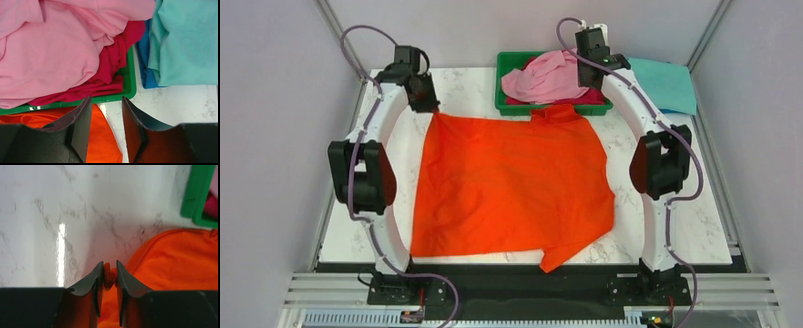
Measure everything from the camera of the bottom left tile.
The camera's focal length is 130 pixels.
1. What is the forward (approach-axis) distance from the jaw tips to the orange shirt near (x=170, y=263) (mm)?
Something like 76 millimetres.
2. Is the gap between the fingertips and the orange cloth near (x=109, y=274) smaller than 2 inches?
Yes
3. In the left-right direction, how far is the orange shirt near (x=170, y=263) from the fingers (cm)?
13 centimetres right or so.
